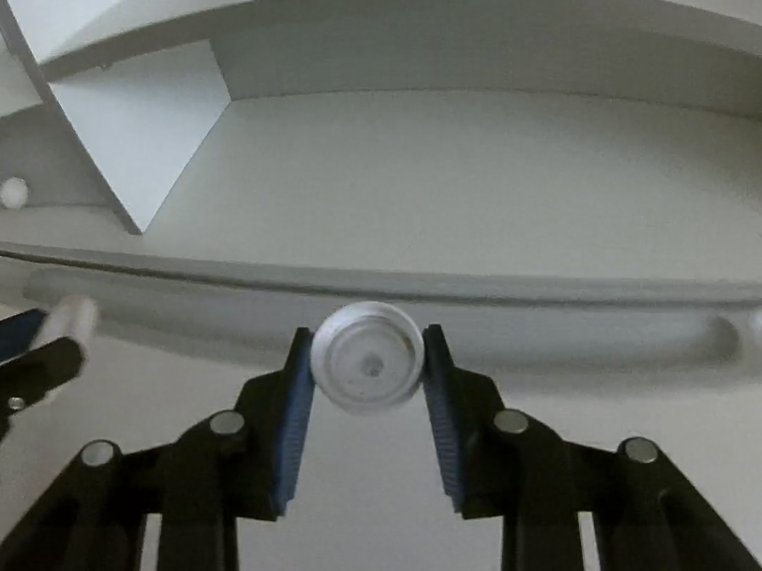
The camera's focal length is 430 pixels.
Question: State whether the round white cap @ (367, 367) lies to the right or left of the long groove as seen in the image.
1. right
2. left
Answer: 2. left

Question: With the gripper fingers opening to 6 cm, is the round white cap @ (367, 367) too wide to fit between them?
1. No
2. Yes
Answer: 1. No

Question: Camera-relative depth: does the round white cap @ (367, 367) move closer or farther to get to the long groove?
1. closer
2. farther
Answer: 2. farther

